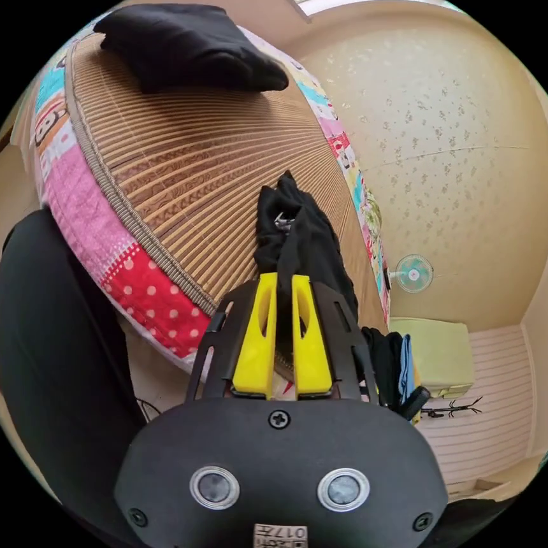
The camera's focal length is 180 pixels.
The point at 244,184 vs the point at 404,259: is the first one nearer the camera?
=> Yes.
Which lies at a shorter distance from the camera: the point at 443,229 or the point at 137,208?
=> The point at 137,208.
What's the 3D distance the point at 183,359 to the point at 137,208? Answer in cm.
=> Approximately 14.9 centimetres.
How far away from the viewer does the point at 183,359 sit? Answer in cm.
=> Approximately 15.9 centimetres.
the depth at the point at 365,273? Answer in cm.
=> Approximately 78.2 centimetres.
